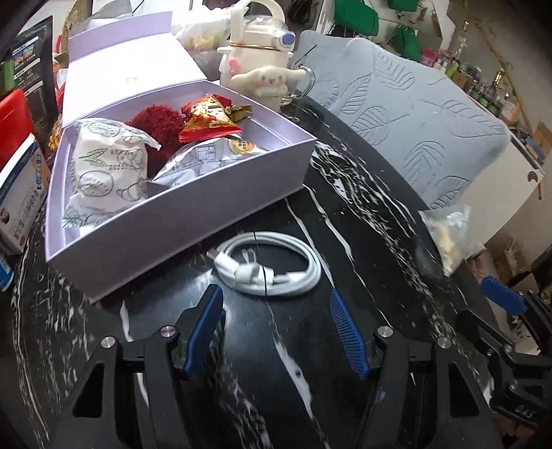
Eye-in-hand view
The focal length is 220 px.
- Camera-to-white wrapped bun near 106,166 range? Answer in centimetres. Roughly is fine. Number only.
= 11
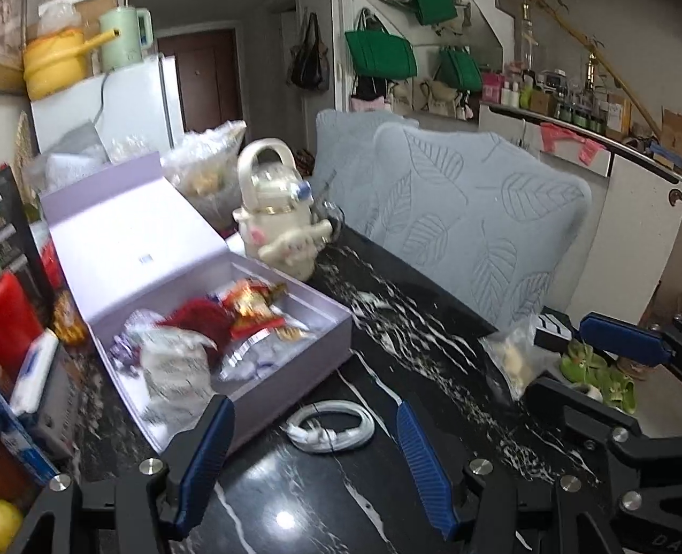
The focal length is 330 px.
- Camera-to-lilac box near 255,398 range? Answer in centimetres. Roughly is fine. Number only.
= 25
